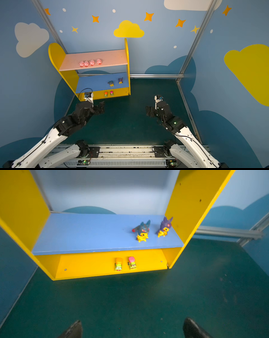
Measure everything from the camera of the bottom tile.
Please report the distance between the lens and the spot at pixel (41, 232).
308mm
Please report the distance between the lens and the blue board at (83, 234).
331mm
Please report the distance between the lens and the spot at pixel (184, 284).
433mm
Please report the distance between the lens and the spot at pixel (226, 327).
349mm
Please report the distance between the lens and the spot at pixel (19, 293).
320mm
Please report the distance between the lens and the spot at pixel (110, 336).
281mm
